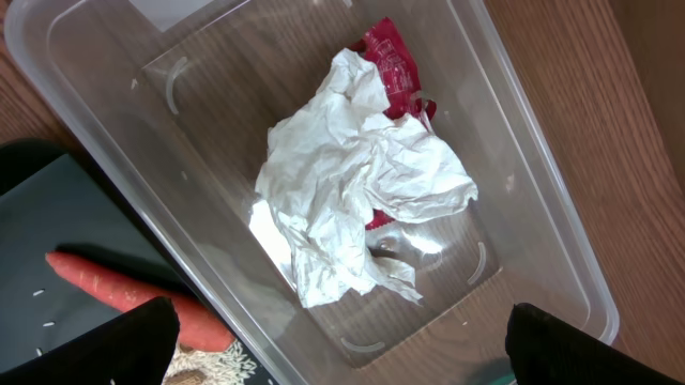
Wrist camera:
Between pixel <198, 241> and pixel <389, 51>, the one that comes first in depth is pixel <389, 51>.
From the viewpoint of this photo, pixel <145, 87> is twenty-three centimetres away.
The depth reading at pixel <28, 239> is twenty-three centimetres.
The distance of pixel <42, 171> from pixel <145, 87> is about nine centimetres.
